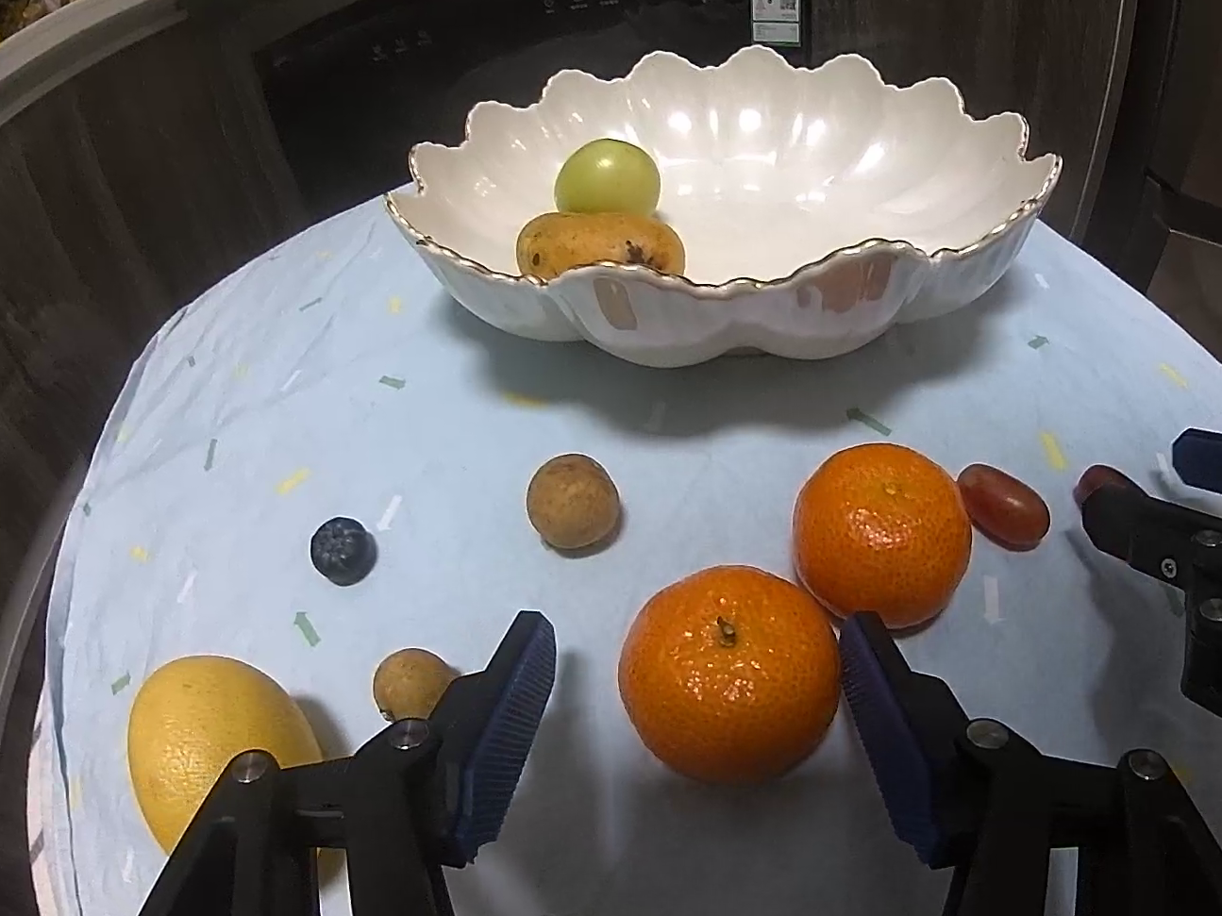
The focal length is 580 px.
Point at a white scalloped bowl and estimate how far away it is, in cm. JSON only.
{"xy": [831, 204], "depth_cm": 27.3}
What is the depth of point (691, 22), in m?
0.397
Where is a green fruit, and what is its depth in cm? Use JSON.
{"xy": [606, 174], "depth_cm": 22.3}
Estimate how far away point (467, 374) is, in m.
0.214
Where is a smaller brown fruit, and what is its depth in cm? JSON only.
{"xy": [569, 498], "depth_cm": 14.8}
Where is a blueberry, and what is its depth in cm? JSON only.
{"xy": [343, 554], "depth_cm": 15.2}
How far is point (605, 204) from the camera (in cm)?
22.6
